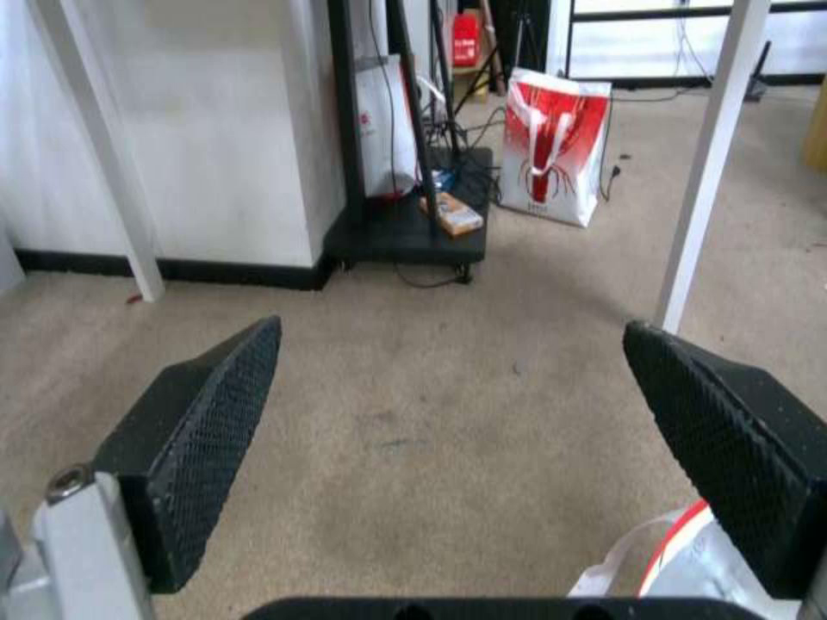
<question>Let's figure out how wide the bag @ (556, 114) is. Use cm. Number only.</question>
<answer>27.4</answer>
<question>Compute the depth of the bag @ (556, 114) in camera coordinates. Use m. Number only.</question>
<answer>1.143</answer>
